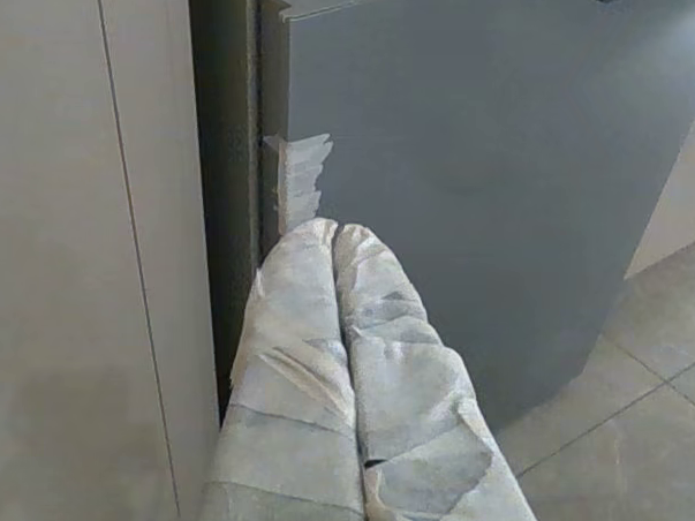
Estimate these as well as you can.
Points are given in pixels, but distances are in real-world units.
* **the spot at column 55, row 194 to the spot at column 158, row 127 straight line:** 94 mm.
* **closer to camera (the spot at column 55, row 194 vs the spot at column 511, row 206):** The spot at column 55, row 194.
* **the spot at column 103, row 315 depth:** 650 mm.
